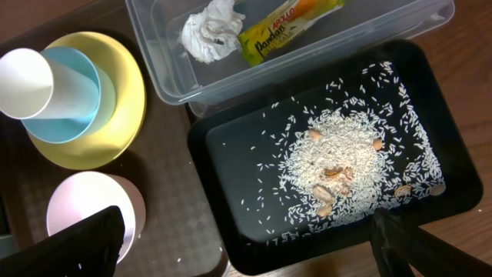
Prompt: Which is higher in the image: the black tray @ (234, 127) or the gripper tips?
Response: the black tray @ (234, 127)

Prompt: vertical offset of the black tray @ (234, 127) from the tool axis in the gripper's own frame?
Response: down by 50 mm

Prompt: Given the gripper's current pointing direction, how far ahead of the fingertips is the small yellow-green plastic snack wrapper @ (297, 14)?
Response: 254 mm

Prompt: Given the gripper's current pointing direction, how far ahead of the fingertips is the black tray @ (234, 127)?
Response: 224 mm

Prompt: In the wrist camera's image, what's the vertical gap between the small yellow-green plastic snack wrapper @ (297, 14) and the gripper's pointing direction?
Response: up by 82 mm

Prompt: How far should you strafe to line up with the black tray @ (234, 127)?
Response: left by 13 mm

